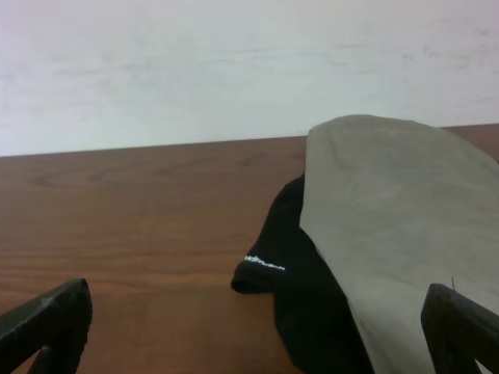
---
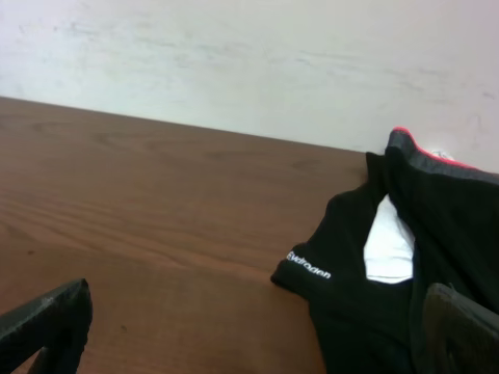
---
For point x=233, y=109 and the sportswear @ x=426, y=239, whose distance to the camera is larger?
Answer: Point x=233, y=109 lies farther out.
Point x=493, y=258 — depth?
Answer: Estimated at 33.4 cm.
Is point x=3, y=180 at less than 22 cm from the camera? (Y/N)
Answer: N
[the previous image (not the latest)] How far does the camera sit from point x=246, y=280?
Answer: Somewhere near 31.1 cm.
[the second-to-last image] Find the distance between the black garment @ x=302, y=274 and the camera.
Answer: 30.0 cm.
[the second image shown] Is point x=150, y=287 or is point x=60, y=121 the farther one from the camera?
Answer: Point x=60, y=121 is the farther one.
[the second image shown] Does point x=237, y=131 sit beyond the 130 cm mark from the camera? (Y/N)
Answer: N
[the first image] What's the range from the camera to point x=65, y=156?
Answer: It's 60.6 cm away.
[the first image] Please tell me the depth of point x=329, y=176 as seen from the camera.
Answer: It's about 42.8 cm away.
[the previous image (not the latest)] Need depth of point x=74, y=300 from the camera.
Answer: Roughly 8.8 cm from the viewpoint.
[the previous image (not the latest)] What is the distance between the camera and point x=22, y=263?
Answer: It's about 36.8 cm away.
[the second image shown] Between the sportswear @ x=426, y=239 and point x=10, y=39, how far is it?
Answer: Around 74.9 cm, point to point.
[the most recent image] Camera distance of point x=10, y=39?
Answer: Point x=10, y=39 sits about 61.5 cm away.
